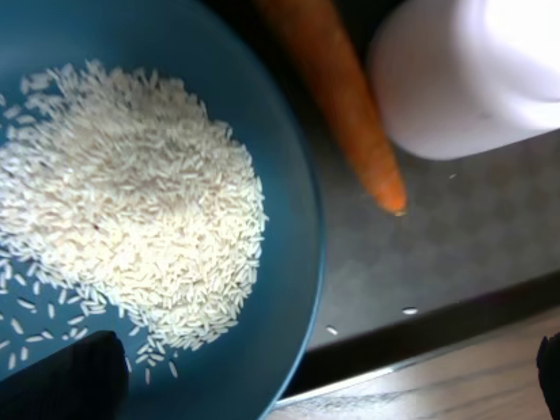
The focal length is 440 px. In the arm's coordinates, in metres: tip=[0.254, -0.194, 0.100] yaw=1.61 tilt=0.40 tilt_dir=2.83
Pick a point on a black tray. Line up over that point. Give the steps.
Black tray: pixel (469, 299)
Where the gripper would land: (302, 276)
Offset right in the picture ≈ 0.085 m
Offset up in the picture ≈ -0.023 m
Picture right, in the arm's axes = (cos(yaw), sin(yaw)) = (cos(1.61), sin(1.61)) = (-0.039, 0.999)
Picture up, in the arm's axes = (-sin(yaw), cos(yaw)) = (-0.999, -0.039)
Move = offset right × picture right + offset up × picture up = 0.085 × (-0.039, 0.999) + (-0.023) × (-0.999, -0.039) = (0.020, 0.086) m
Target = tip + move = (0.254, -0.194) + (0.020, 0.086) = (0.274, -0.108) m
Length of the move = √(0.020² + 0.086²) = 0.088 m
Lined up before the move (within 0.02 m)? 0.088 ≥ 0.02, so no
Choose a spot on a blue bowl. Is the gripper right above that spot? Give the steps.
Blue bowl: pixel (4, 15)
Where the gripper would land: (302, 276)
Offset right in the picture ≈ -0.113 m
Offset up in the picture ≈ 0.099 m
Picture right, in the arm's axes = (cos(yaw), sin(yaw)) = (cos(1.61), sin(1.61)) = (-0.039, 0.999)
Picture up, in the arm's axes = (-sin(yaw), cos(yaw)) = (-0.999, -0.039)
Move = offset right × picture right + offset up × picture up = -0.113 × (-0.039, 0.999) + 0.099 × (-0.999, -0.039) = (-0.094, -0.117) m
Target = tip + move = (0.254, -0.194) + (-0.094, -0.117) = (0.160, -0.311) m
Length of the move = √((-0.094)² + (-0.117)²) = 0.150 m
Lined up (within 0.02 m)? 0.150 ≥ 0.02, so no
